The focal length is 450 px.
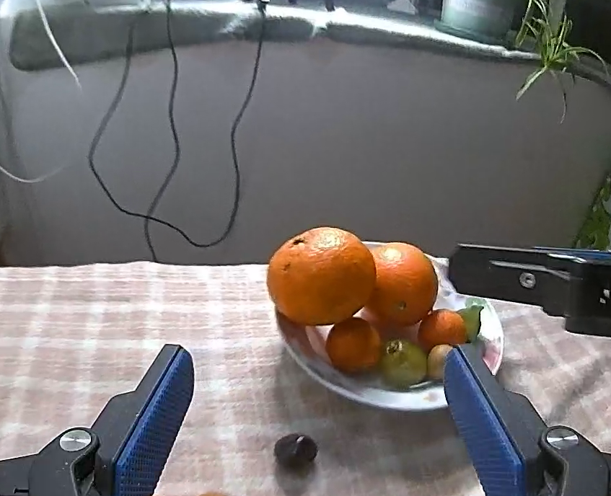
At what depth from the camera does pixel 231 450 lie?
0.254 meters

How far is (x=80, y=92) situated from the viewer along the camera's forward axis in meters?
0.514

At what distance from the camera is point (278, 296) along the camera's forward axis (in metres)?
0.291

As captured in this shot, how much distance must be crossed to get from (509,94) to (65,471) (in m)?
0.781

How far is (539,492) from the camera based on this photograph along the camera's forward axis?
2.59 inches

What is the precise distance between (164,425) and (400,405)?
0.197 metres

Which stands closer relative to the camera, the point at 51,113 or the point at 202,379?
the point at 202,379

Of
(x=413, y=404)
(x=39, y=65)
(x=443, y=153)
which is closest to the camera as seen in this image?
(x=413, y=404)

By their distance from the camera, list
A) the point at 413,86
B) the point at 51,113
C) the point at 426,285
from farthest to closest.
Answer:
the point at 413,86 > the point at 51,113 > the point at 426,285

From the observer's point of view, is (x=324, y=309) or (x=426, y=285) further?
(x=426, y=285)

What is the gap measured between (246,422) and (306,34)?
486 mm

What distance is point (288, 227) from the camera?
73.2cm

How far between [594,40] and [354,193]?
1578 mm

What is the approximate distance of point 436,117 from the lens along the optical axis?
66.9 cm

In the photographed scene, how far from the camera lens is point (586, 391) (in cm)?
31.4

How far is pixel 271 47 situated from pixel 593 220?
2.711 feet

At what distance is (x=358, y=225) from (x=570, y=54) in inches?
17.72

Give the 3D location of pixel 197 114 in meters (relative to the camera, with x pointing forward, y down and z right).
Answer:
(0.572, -0.179, -0.147)

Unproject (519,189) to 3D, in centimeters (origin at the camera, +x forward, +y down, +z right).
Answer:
(80.2, -11.4, 42.1)

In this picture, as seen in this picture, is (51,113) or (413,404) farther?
(51,113)

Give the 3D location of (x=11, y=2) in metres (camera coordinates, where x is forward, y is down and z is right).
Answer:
(0.447, -0.335, -0.414)

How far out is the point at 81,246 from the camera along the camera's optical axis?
0.644 m

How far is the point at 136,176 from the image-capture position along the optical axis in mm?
597
